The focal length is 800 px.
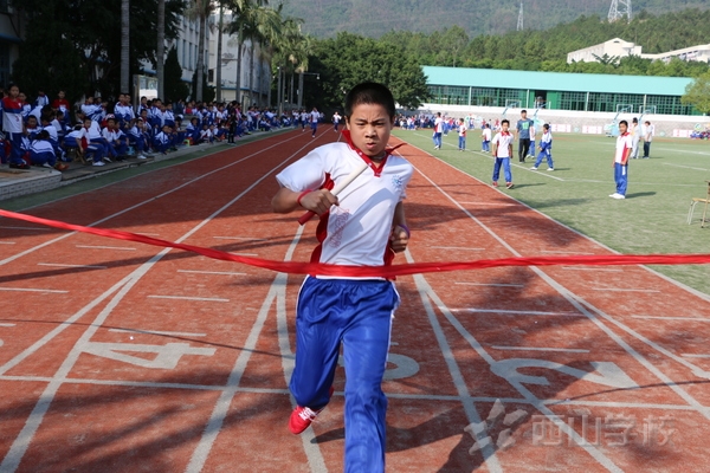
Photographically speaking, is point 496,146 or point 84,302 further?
point 496,146

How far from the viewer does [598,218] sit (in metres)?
15.6

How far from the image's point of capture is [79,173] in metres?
18.8

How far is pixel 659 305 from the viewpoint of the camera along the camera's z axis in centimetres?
862

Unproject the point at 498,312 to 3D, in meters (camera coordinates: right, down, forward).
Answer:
(1.45, 0.77, 8.03)

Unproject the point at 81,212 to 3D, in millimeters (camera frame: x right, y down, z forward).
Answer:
(-4736, -419, 13773)

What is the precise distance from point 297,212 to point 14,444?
452 inches

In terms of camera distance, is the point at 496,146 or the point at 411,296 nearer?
the point at 411,296

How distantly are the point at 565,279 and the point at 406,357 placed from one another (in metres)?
4.11

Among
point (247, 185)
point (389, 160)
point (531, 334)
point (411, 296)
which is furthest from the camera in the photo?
point (247, 185)

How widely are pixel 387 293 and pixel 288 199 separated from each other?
67 centimetres

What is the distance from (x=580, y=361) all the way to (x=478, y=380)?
1.12 meters

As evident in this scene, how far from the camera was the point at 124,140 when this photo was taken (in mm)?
23203

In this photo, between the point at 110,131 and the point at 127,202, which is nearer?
the point at 127,202

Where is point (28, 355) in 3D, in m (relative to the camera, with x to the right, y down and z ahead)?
(-2.48, 0.91, 6.06)

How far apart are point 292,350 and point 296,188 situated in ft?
9.93

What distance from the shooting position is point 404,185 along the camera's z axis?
3.98 meters

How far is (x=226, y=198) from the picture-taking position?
16797 millimetres

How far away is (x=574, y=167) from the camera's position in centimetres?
3019

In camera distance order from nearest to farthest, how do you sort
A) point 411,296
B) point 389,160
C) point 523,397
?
point 389,160, point 523,397, point 411,296

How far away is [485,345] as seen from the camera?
6809 millimetres

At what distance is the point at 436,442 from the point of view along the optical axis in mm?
4688

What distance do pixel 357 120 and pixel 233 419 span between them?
2.16 m
